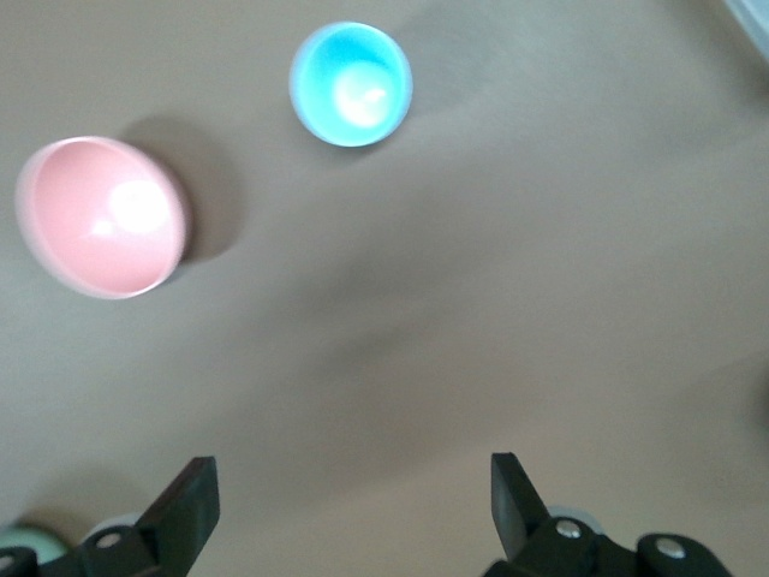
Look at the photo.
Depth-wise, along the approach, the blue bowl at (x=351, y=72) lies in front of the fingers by 240 mm.
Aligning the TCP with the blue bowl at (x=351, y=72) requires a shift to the left.
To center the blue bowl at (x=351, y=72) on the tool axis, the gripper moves 16 mm left and 211 mm up.
